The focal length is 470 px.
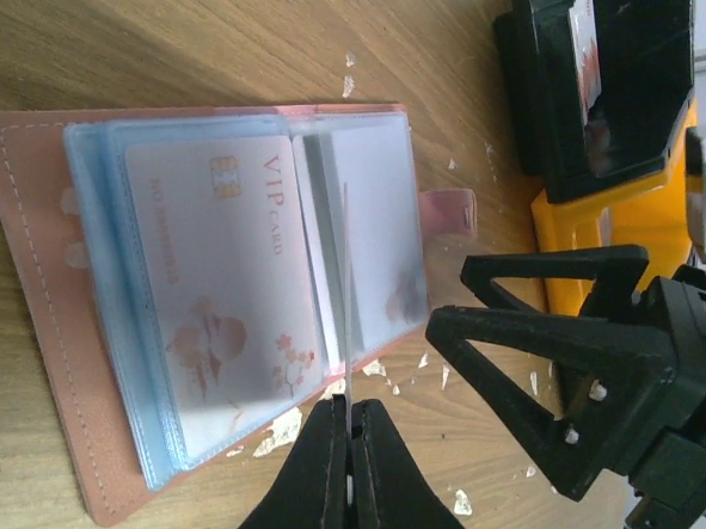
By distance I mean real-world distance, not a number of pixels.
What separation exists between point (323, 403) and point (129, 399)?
5.9cm

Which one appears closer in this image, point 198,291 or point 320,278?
point 198,291

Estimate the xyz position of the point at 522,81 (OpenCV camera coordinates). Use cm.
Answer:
(9.8, -10.5, 26.9)

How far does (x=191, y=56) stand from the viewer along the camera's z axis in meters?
0.14

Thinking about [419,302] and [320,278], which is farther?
[419,302]

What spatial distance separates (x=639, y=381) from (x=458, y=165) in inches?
5.75

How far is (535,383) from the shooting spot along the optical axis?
0.36 meters

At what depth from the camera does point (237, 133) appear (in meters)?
0.13

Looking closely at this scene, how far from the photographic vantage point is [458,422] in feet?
0.88

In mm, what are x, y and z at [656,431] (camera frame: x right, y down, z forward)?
(92, 51, 143)

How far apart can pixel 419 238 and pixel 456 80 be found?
0.09m

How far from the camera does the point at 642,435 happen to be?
0.14 metres

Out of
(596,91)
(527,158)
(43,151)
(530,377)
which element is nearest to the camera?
(43,151)

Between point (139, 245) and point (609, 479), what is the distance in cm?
62.9

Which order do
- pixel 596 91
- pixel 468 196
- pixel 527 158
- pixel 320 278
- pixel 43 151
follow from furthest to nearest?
pixel 596 91 > pixel 527 158 > pixel 468 196 > pixel 320 278 > pixel 43 151

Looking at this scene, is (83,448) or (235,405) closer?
(83,448)

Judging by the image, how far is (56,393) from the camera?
0.11m

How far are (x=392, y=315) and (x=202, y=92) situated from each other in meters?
0.11

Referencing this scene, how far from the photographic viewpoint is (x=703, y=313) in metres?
0.17

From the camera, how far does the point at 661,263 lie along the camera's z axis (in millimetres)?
379

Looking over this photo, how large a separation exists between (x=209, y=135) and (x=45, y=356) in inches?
2.70

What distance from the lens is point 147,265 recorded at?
118mm

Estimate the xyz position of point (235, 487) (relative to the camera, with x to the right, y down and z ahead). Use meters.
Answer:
(-0.039, 0.075, 0.156)
